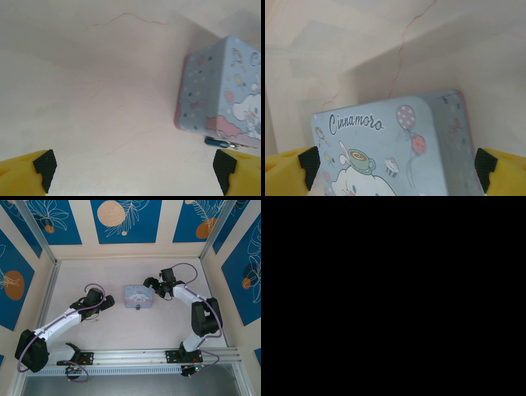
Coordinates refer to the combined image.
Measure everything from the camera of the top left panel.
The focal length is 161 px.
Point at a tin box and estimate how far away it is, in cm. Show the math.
Pixel: (220, 94)
Endpoints: (217, 139), (231, 36)
Apparent size = sqrt((231 - 217)^2 + (139 - 36)^2) = 104 px
True size ≈ 12.8 cm
Distance from the camera = focal length * true size / apparent size = 161 * 12.8 / 104 = 19.8 cm
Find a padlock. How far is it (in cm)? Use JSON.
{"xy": [215, 142], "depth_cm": 25.2}
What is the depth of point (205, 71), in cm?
21.2
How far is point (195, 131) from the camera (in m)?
0.213
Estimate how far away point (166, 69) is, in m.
0.244
